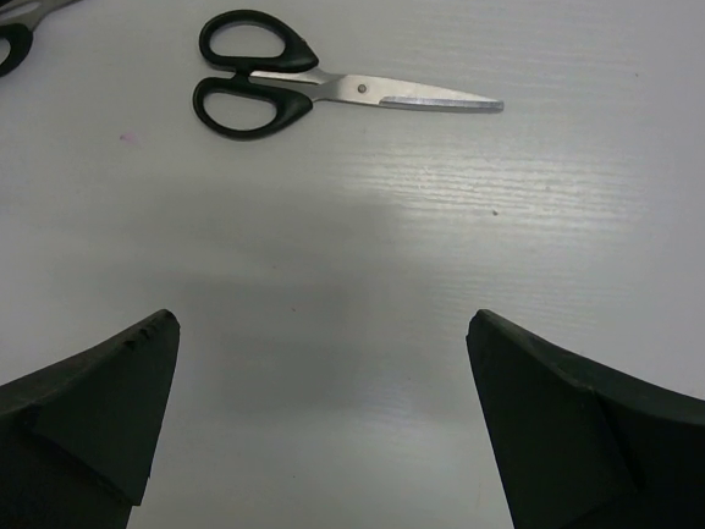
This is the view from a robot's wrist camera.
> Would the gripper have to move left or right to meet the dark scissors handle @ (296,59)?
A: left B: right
A
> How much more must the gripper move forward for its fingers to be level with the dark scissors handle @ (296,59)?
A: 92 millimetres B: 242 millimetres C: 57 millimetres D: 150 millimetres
D
